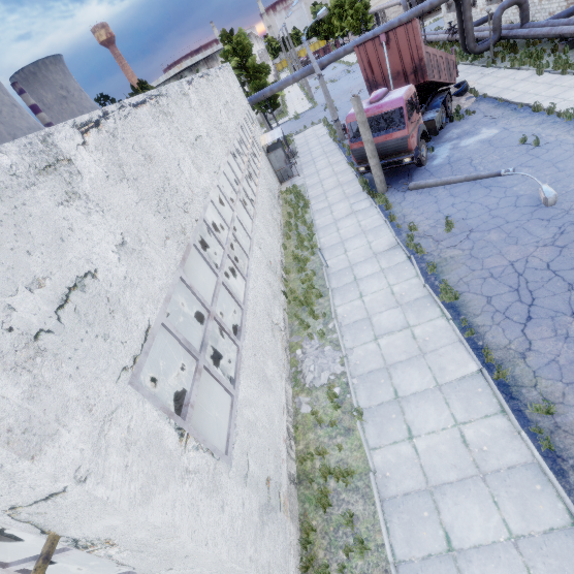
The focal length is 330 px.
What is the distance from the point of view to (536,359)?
7.23 metres

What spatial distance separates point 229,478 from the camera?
546 centimetres

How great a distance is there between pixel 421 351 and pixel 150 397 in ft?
22.4

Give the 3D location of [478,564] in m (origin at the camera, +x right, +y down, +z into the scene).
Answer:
(3.13, 4.51, 5.40)

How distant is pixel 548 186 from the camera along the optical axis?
10.6 metres

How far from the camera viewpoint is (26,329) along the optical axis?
335 cm

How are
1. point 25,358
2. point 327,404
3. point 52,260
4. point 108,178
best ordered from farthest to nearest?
point 327,404, point 108,178, point 52,260, point 25,358

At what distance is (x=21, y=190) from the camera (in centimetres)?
387

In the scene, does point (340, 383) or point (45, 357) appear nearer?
point (45, 357)

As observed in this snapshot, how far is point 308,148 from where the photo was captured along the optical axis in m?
27.7

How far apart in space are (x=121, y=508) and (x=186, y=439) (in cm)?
132

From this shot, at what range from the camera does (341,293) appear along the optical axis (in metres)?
11.9

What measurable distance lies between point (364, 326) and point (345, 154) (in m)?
16.2

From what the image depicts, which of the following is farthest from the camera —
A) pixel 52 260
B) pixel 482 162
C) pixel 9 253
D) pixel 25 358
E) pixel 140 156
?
pixel 482 162

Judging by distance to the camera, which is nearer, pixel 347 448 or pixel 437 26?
pixel 347 448

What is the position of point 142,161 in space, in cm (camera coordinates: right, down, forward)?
(-288, -253, 668)

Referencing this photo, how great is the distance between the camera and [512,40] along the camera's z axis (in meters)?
25.1

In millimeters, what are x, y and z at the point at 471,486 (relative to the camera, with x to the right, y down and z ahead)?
(3461, 3732, 6162)

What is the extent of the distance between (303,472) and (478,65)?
98.8ft

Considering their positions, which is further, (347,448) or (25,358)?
(347,448)

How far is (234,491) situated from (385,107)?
1503 centimetres

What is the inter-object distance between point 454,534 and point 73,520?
5916 millimetres

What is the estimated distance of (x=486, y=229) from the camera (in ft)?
35.9
